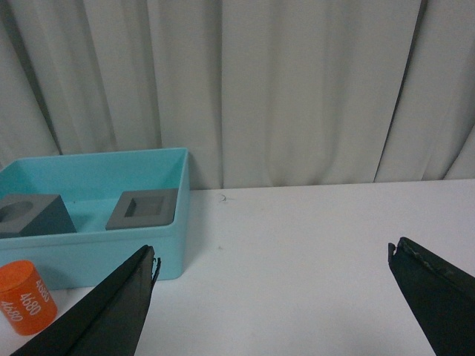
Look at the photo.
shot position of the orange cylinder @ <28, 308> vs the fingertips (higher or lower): Lower
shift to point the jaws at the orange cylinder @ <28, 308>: Left: 25 centimetres; down: 22 centimetres
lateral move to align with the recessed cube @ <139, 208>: Left: 16 centimetres
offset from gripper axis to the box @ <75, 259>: Left: 22 centimetres; down: 21 centimetres
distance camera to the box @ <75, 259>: 38 centimetres
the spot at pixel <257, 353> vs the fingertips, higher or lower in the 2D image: Lower
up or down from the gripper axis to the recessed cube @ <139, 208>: Down
